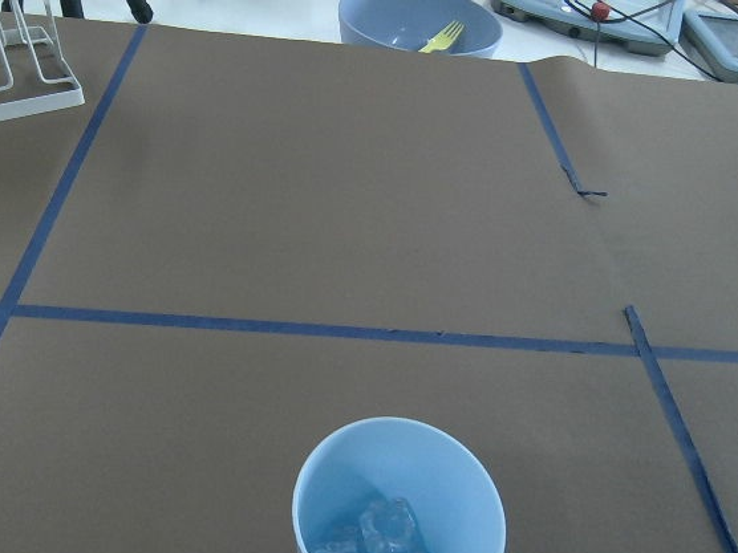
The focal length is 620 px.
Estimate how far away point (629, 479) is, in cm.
33.6
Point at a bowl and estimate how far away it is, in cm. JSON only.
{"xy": [402, 25], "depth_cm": 79.9}
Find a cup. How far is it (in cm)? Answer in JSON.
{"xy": [376, 456], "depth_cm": 25.8}
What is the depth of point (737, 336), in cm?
41.8
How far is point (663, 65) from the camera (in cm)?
93.5
